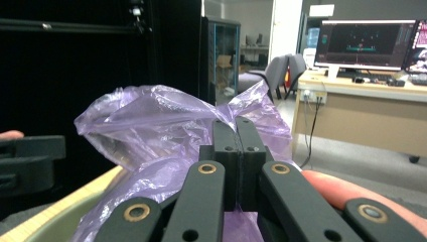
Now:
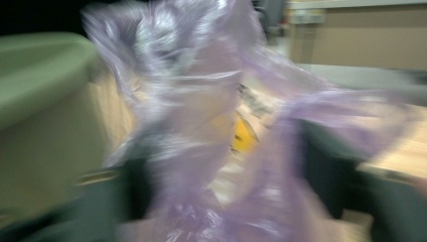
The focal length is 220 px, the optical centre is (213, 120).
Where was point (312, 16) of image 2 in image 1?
[315, 96]
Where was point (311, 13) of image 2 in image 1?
[315, 94]
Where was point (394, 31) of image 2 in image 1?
[386, 118]
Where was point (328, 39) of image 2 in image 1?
[329, 117]
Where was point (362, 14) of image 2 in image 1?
[358, 101]
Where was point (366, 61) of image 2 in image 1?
[362, 139]
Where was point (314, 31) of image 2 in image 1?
[317, 109]
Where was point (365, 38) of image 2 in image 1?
[361, 121]
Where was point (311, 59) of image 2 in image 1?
[313, 132]
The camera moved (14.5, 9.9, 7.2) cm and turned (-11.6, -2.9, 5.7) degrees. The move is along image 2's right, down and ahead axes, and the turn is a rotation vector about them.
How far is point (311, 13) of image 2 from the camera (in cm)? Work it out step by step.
Same point in image 1: (315, 94)
Lens distortion: small
Corrected for the turn = (315, 94) rotated by (11.6, 2.9, -5.7) degrees = (329, 34)
Disparity in y = 34 - 13 = 21 px
Pixels from centre = 34 - 120 = -86 px
Depth = (focal length * move down - pixels from centre * move ahead) / disparity = (220 * 9.9 - (-86) * 7.2) / 21 = (2178 - (-619.2)) / 21 = 2797.2 / 21 = 133.2 cm
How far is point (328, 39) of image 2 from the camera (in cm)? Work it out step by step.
Same point in image 1: (329, 117)
Lens distortion: small
Corrected for the turn = (329, 117) rotated by (11.6, 2.9, -5.7) degrees = (344, 58)
Disparity in y = 58 - 39 = 19 px
Pixels from centre = 58 - 120 = -62 px
Depth = (focal length * move down - pixels from centre * move ahead) / disparity = (220 * 9.9 - (-62) * 7.2) / 19 = (2178 - (-446.4)) / 19 = 2624.4 / 19 = 138.1 cm
